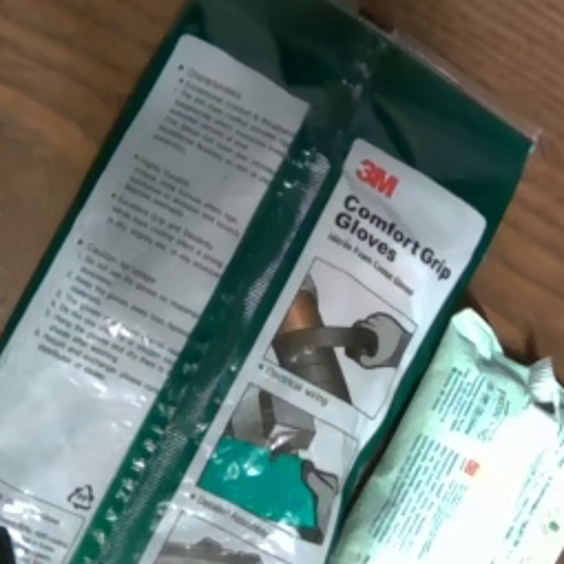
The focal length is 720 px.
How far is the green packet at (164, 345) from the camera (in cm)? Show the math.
Actual span: about 13.0 cm
Edge pixels: (36, 275), (370, 459)
Apparent span = sqrt((370 - 36)^2 + (459 - 275)^2) = 381 px
Distance from the camera = focal length * actual span / apparent span = 720 * 13.0 / 381 = 24.6 cm
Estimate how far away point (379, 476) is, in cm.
25.6
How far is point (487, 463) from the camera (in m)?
0.255
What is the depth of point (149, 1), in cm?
25.0
